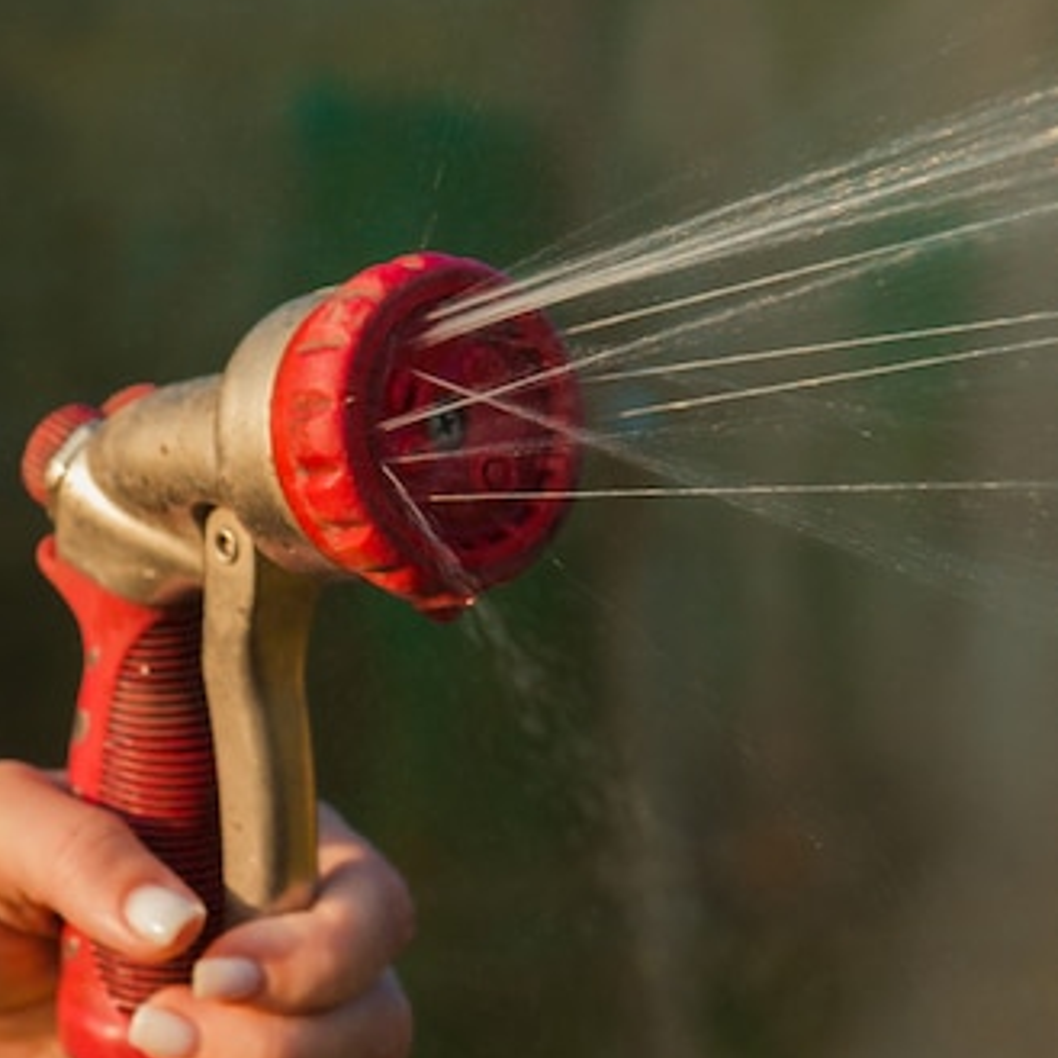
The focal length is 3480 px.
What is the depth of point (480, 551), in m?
0.526
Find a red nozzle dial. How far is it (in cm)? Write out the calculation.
Position in the image: (426, 429)
Edges: (403, 258), (451, 609)
Size in pixels = √((451 − 403)² + (609 − 258)²) = 354 px
Real size ≈ 5.3 cm
Distance from the camera = focal length × real size / size in pixels = 3480 × 5.3 / 354 = 52.1 cm
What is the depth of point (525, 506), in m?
0.528
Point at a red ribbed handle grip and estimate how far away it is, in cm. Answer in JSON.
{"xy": [143, 789], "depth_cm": 60.7}
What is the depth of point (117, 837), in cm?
60.2
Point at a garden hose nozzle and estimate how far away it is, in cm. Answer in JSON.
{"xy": [220, 699], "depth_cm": 57.8}
